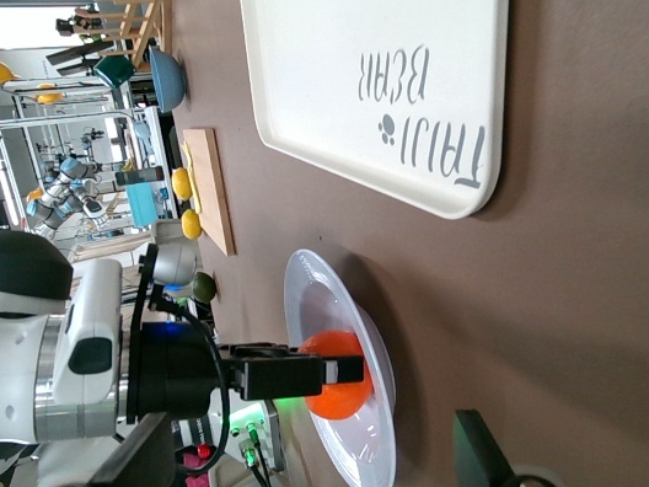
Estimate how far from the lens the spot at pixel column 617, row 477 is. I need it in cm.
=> 19.3cm
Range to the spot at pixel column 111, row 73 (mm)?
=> 1149mm
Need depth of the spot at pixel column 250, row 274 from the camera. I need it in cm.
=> 82.7cm
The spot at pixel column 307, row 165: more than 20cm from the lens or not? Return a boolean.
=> true
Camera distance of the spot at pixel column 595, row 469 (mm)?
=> 203mm
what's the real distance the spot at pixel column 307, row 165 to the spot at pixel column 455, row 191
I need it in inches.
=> 9.0in
